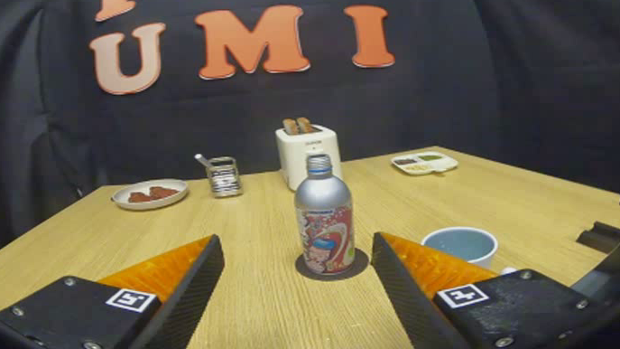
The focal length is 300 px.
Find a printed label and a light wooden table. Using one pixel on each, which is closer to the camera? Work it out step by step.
Printed label: pixel (323, 218), depth ≈ 30.7 cm
Light wooden table: pixel (262, 332), depth ≈ 23.4 cm
Compare the depths: 23.4 < 30.7
Answer: light wooden table
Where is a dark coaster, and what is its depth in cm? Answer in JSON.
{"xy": [359, 265], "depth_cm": 33.6}
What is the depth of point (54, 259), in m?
0.36
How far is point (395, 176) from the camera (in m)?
0.69
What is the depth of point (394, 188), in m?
0.61
